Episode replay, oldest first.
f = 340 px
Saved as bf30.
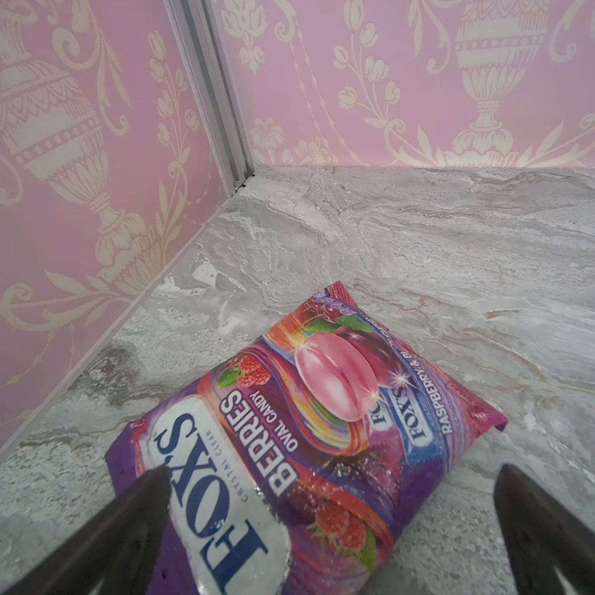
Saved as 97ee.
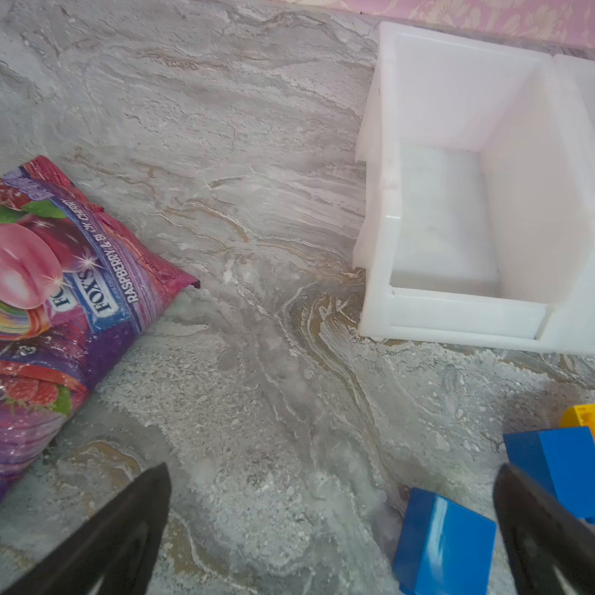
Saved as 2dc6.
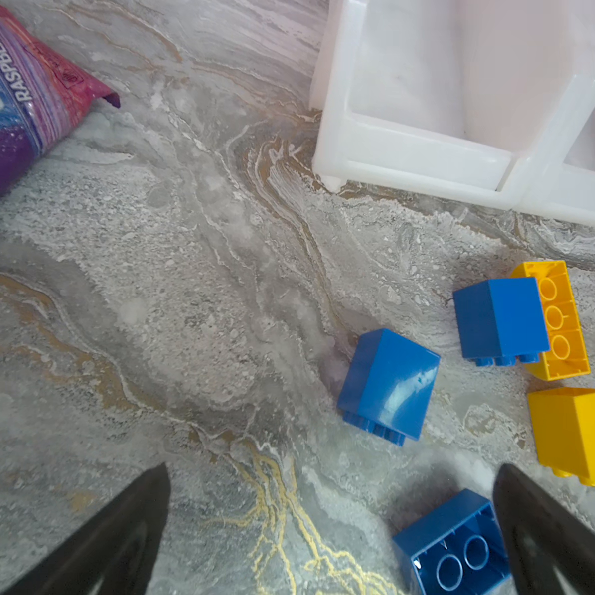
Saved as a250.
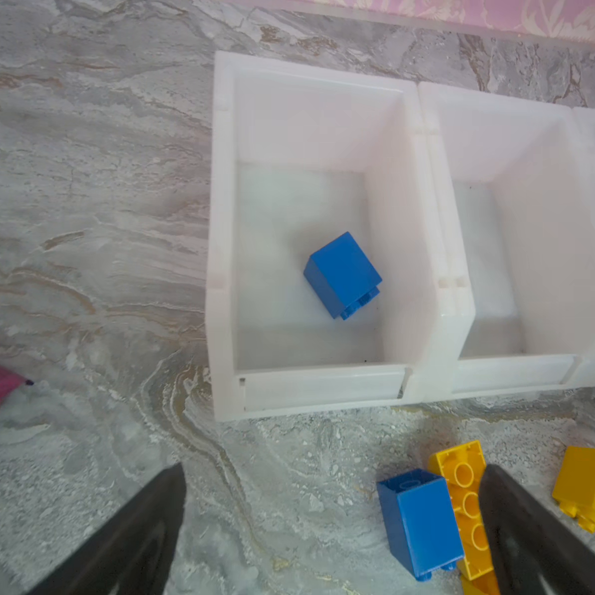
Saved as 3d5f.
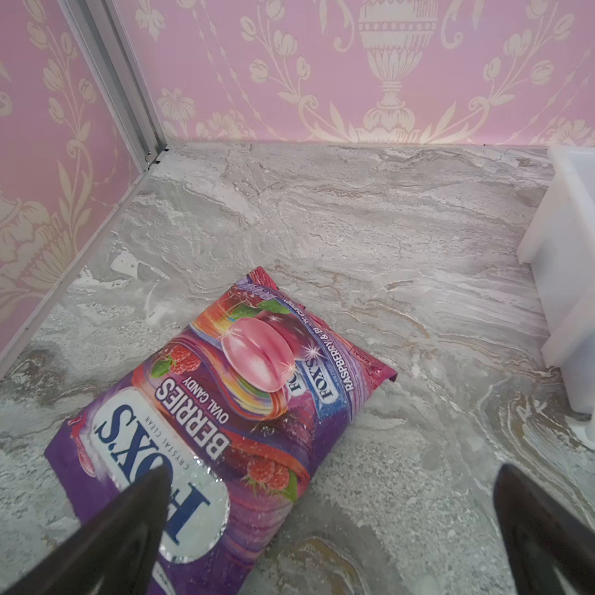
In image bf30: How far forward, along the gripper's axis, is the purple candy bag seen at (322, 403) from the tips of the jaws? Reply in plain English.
It's 54 mm.
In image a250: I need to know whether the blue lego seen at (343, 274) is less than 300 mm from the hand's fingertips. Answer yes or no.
yes
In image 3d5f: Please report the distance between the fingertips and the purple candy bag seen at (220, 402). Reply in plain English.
About 101 mm from the purple candy bag seen at (220, 402).
